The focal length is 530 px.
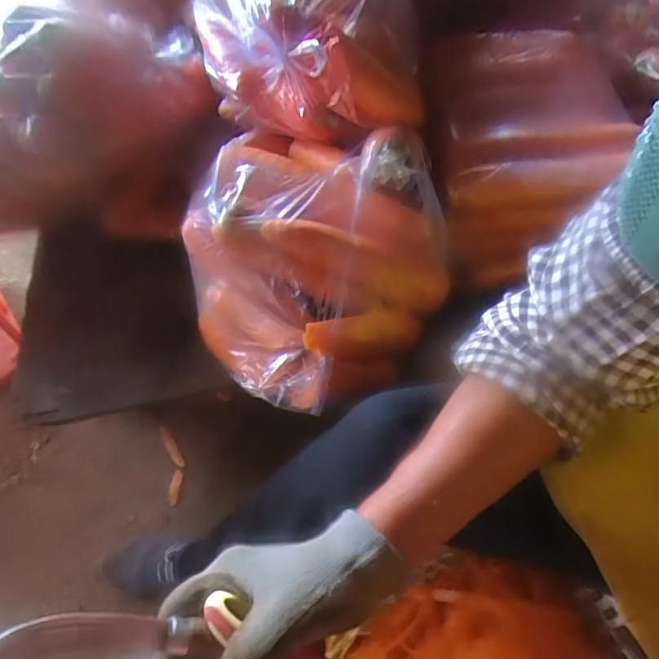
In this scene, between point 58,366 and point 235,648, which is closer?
point 235,648

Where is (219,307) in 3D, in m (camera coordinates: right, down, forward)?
(-0.114, -0.022, 0.550)

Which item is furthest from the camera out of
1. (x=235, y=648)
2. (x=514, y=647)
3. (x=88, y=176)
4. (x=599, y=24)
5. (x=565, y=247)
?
(x=88, y=176)

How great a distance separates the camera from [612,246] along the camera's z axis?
280 millimetres

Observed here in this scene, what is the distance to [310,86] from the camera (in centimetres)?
51.6

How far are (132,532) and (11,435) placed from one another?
0.249m

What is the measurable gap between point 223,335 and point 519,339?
321 millimetres

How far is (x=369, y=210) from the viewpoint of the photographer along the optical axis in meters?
0.509

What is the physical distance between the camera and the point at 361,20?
0.529 meters

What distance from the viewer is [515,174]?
519mm

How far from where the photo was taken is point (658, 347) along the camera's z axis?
0.923 feet

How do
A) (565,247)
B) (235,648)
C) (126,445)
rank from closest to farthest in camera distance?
1. (235,648)
2. (565,247)
3. (126,445)

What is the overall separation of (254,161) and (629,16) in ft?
1.523

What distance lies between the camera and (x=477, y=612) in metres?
0.494

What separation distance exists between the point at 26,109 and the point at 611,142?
61.9 centimetres

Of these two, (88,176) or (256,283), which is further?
(88,176)

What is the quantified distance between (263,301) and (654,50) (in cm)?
52.3

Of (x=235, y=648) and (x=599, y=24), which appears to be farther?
(x=599, y=24)

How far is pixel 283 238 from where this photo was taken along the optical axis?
0.501 meters

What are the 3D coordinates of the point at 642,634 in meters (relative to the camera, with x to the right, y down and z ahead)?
(0.212, 0.207, 0.360)

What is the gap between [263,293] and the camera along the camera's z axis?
524mm

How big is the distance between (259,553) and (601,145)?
49.5 centimetres

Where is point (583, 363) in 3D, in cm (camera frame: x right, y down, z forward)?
(14.6, 1.9, 30.4)
